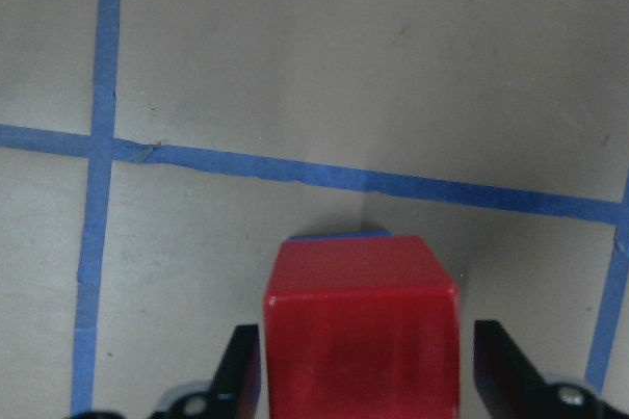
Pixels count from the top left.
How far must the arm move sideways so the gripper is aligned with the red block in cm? 0.3 cm to the left.
